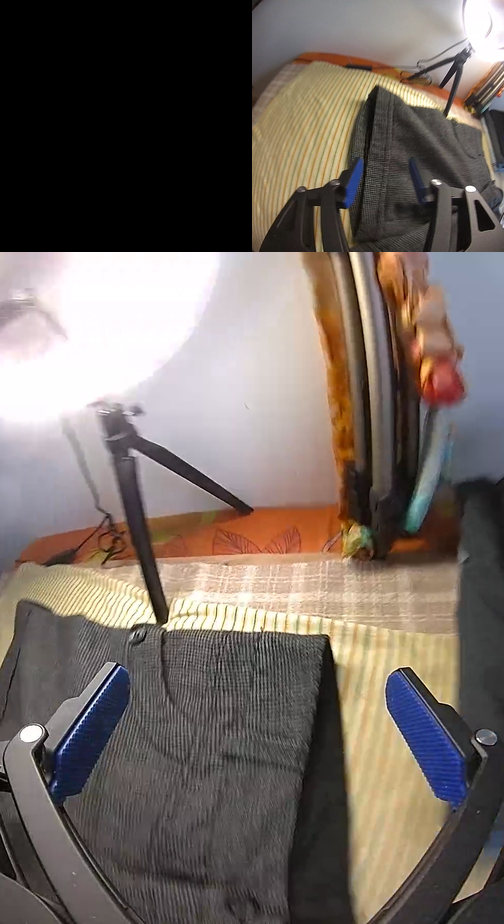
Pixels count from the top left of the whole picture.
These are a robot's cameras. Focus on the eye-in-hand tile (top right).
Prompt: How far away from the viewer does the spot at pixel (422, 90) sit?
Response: 31.0 centimeters.

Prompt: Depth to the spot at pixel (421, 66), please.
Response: 32.4 centimeters.

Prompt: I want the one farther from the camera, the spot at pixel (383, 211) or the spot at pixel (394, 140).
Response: The spot at pixel (394, 140).

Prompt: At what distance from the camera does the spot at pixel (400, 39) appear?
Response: 25.8 centimeters.

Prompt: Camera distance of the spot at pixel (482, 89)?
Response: 30.8 centimeters.

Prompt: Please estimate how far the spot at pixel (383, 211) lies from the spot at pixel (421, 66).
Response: 37.9 centimeters.

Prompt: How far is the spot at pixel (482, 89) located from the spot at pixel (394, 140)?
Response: 42.4 centimeters.

